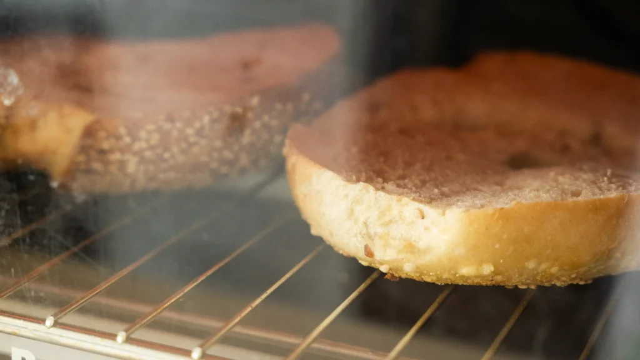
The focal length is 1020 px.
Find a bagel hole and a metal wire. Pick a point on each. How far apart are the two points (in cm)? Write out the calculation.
Bagel hole: pixel (529, 160), depth: about 34.4 cm
Metal wire: pixel (128, 270), depth: about 32.8 cm
Difference across the image: about 13.7 cm
Depth difference = 34.4 - 32.8 = 1.6 cm
Straight-line distance = sqrt(difference across the image^2 + depth difference^2) = sqrt(13.7^2 + 1.6^2) = 13.8 cm
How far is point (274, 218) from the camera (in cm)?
37.4
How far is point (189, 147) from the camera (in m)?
0.36
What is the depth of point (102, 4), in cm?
33.4
